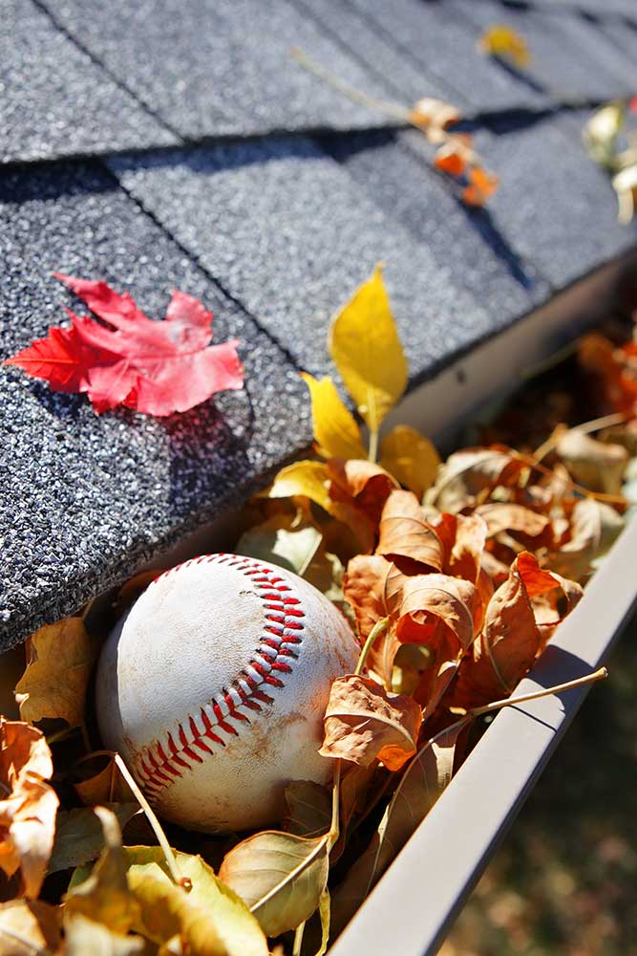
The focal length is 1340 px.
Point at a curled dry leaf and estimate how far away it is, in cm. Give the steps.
Location: (396, 823)
Opposite edges: (333, 930), (457, 727)
Size in pixels = √((457 − 333)² + (930 − 727)²) = 238 px
Physical size ≈ 6.4 cm
Distance = focal length × physical size / size in pixels = 1340 × 6.4 / 238 = 36.0 cm
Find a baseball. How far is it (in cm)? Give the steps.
Location: (222, 688)
Opposite edges: (183, 826), (260, 562)
Size in pixels = √((260 − 183)² + (826 − 562)²) = 275 px
Physical size ≈ 7.3 cm
Distance = focal length × physical size / size in pixels = 1340 × 7.3 / 275 = 35.6 cm
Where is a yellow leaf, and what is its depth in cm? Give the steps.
Location: (369, 352)
Opposite edges: (376, 266), (376, 432)
Size in pixels = 432 − 266 = 166 px
Physical size ≈ 5.4 cm
Distance = focal length × physical size / size in pixels = 1340 × 5.4 / 166 = 43.6 cm
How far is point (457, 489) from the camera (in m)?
0.457
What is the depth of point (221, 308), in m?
0.441
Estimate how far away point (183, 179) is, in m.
0.476
